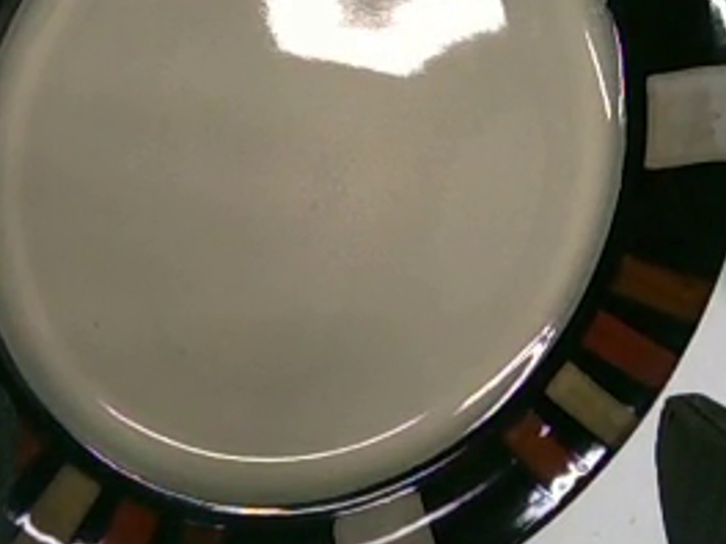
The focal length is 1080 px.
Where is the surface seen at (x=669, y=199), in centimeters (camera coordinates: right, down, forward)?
(8.0, -1.9, 28.1)

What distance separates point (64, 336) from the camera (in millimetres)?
231

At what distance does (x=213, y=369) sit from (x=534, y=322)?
8.8cm

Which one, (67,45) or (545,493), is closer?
(67,45)

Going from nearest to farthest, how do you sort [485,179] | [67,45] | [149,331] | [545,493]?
1. [67,45]
2. [149,331]
3. [485,179]
4. [545,493]

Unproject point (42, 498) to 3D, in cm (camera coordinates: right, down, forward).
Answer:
(-6.9, 4.9, 23.0)

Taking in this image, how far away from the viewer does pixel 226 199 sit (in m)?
0.239

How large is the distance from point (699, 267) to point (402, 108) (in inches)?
3.73

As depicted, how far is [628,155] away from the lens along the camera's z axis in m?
0.276

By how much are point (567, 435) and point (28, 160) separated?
0.513 ft

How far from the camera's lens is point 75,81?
218mm

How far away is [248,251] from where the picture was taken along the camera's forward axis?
0.245 metres

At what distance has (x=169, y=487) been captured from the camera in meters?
0.250

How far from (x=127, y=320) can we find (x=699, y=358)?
0.182 m

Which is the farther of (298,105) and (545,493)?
(545,493)

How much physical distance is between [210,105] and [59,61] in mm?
34

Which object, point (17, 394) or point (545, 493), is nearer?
point (17, 394)

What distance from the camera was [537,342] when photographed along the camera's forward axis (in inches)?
11.25

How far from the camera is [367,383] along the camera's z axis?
0.269 meters

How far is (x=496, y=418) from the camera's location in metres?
0.285

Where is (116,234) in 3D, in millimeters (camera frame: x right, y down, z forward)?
(-53, -8, 231)

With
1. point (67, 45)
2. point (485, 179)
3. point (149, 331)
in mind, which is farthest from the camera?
point (485, 179)

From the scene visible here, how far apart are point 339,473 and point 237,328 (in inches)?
1.95
